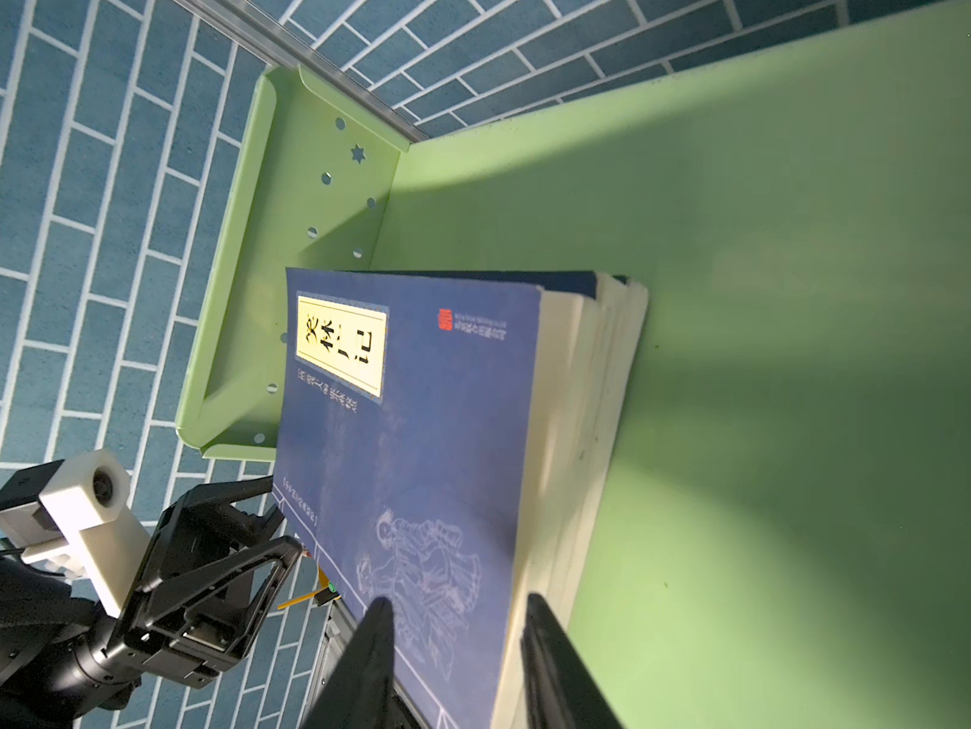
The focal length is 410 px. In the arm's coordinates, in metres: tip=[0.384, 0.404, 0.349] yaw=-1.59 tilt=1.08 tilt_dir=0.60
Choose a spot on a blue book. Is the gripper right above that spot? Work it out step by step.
Blue book: pixel (430, 466)
Where the gripper would land: (486, 609)
Gap right in the image ≈ -0.016 m
Gap up in the image ≈ 0.034 m
Image right, in the arm's axes = (cos(yaw), sin(yaw)) = (cos(-1.59), sin(-1.59)) = (-0.019, -1.000)
Image up, in the arm's axes = (-sin(yaw), cos(yaw)) = (1.000, -0.019)
Move = gap right * image right + gap up * image up = -0.016 * (-0.019, -1.000) + 0.034 * (1.000, -0.019) = (0.034, 0.015) m
Goal = tip + move = (0.384, 0.404) + (0.034, 0.015) = (0.418, 0.419) m
Length of the move = sqrt(0.034^2 + 0.015^2) = 0.037 m
Lined up (within 0.02 m)? 0.037 >= 0.02, so no
